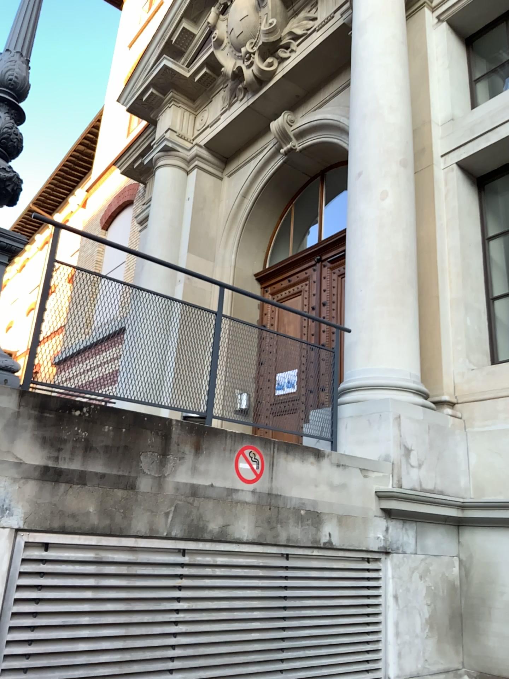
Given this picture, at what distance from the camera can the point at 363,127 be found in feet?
16.3

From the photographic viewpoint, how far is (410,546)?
366 centimetres

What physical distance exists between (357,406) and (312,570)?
1.25 meters

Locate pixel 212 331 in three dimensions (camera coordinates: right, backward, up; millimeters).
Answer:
(-261, -3559, 4)

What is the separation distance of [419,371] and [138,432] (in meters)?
2.51

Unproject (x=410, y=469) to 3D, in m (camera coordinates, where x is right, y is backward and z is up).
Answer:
(1.07, -3.85, -0.93)

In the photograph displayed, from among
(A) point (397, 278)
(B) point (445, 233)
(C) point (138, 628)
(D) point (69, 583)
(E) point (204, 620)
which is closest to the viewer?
(D) point (69, 583)

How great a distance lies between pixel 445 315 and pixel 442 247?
65 cm

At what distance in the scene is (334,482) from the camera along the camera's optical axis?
3.36 m

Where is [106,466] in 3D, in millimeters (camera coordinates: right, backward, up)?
(-653, -2504, -595)

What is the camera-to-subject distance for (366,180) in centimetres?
484

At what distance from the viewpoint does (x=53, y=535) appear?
2.32m

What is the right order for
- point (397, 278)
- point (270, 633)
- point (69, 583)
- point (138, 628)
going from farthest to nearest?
point (397, 278), point (270, 633), point (138, 628), point (69, 583)

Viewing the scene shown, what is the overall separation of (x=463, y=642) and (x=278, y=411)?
1890 millimetres

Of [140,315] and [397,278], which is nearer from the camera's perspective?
[140,315]

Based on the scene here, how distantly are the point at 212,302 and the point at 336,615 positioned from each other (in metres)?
1.97

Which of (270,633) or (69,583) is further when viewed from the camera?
(270,633)

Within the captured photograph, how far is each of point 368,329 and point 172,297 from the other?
1665 millimetres

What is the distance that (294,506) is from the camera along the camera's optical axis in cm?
313

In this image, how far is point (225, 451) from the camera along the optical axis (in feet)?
9.63

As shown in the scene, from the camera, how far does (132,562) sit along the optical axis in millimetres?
2521

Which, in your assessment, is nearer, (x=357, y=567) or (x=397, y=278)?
(x=357, y=567)

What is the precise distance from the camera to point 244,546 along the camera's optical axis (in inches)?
114
